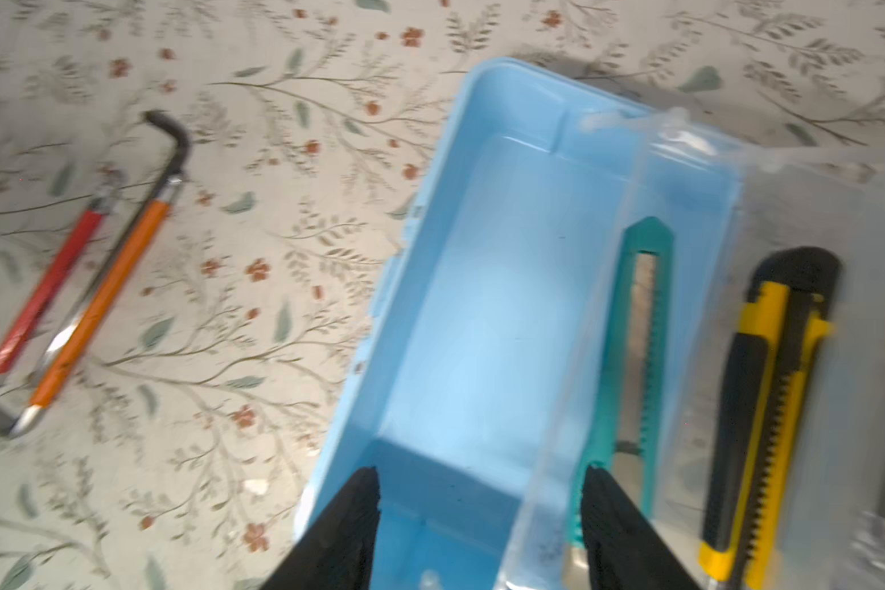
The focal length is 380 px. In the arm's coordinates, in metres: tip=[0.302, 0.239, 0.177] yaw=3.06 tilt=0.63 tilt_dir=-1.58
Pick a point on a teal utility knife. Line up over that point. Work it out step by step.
Teal utility knife: pixel (621, 446)
Spot straight below the gripper: (493, 394)
Gap right in the picture ≈ 0.059 m
Gap up in the picture ≈ -0.010 m
Picture right, in the arm's axes = (cos(yaw), sin(yaw)) = (cos(3.06), sin(3.06)) = (-0.997, 0.082)
Picture up, in the arm's axes = (-sin(yaw), cos(yaw)) = (-0.082, -0.997)
Move = gap right × picture right + gap up × picture up = 0.059 × (-0.997, 0.082) + (-0.010) × (-0.082, -0.997) = (-0.058, 0.015) m
Target = tip + move = (0.302, 0.239) + (-0.058, 0.015) = (0.244, 0.254) m
Length of the move = √((-0.058)² + 0.015²) = 0.060 m
Already lined up (within 0.02 m)? 0.060 ≥ 0.02, so no
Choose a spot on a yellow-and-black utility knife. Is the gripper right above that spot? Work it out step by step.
Yellow-and-black utility knife: pixel (783, 327)
Spot straight below the gripper: (493, 394)
Gap right in the picture ≈ 0.130 m
Gap up in the picture ≈ 0.038 m
Picture right, in the arm's axes = (cos(yaw), sin(yaw)) = (cos(3.06), sin(3.06)) = (-0.997, 0.082)
Picture up, in the arm's axes = (-sin(yaw), cos(yaw)) = (-0.082, -0.997)
Move = gap right × picture right + gap up × picture up = 0.130 × (-0.997, 0.082) + 0.038 × (-0.082, -0.997) = (-0.133, -0.027) m
Target = tip + move = (0.302, 0.239) + (-0.133, -0.027) = (0.169, 0.212) m
Length of the move = √((-0.133)² + (-0.027)²) = 0.136 m
Lined up (within 0.02 m)? 0.136 ≥ 0.02, so no
